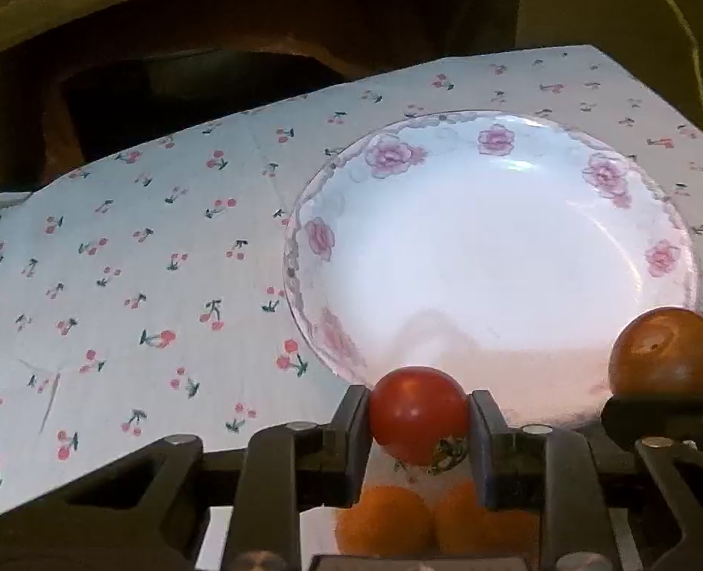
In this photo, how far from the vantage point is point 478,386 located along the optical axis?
21.4cm

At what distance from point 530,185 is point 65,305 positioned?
254 mm

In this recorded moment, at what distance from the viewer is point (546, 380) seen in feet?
0.69

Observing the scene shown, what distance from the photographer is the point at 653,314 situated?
0.15m

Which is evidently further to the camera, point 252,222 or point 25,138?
point 25,138

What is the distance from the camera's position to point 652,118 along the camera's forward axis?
32.2cm

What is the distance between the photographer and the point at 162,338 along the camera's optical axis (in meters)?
0.25

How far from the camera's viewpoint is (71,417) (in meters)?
0.23

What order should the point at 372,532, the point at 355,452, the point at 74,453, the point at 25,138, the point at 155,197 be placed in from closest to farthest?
the point at 355,452
the point at 372,532
the point at 74,453
the point at 155,197
the point at 25,138

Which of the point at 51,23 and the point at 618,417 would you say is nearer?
the point at 618,417

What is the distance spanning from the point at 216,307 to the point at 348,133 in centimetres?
14.1

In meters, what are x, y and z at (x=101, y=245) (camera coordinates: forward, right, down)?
(0.293, -0.143, -0.022)

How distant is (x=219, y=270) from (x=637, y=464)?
22.3 cm

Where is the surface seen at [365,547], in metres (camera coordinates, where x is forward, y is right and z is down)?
(0.165, 0.003, 0.084)

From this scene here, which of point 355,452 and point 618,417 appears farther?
point 618,417

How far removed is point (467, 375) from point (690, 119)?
434 millimetres

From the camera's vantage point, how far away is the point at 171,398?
0.756ft

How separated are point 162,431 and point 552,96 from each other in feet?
1.02

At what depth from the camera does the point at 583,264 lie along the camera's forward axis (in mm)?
245

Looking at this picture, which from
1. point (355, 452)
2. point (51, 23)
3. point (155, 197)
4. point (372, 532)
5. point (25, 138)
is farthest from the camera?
point (25, 138)

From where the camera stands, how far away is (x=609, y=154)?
0.25 m

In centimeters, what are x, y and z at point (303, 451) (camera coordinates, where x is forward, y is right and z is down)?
(11.2, -1.1, 3.4)

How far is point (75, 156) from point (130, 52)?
0.08m
